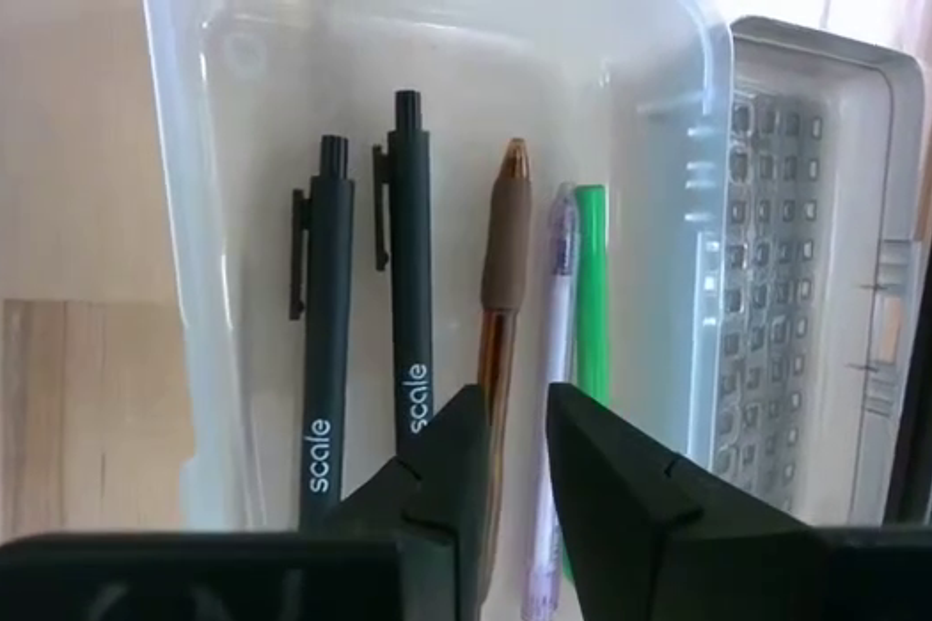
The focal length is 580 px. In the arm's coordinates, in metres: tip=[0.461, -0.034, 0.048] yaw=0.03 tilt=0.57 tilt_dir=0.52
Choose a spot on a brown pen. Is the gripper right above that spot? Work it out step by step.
Brown pen: pixel (505, 304)
Spot straight below the gripper: (427, 373)
Offset right in the image: about 0.023 m
Offset up in the image: about 0.016 m
Image right, in the arm's axes = (cos(yaw), sin(yaw)) = (cos(0.03), sin(0.03)) = (1.000, 0.030)
Image up, in the arm's axes = (-sin(yaw), cos(yaw)) = (-0.030, 1.000)
Move = offset right * image right + offset up * image up = 0.023 * (1.000, 0.030) + 0.016 * (-0.030, 1.000) = (0.023, 0.017) m
Target = tip + move = (0.461, -0.034) + (0.023, 0.017) = (0.484, -0.017) m
Distance to move = sqrt(0.023^2 + 0.017^2) = 0.029 m
Lined up (within 0.02 m)? 0.029 >= 0.02, so no
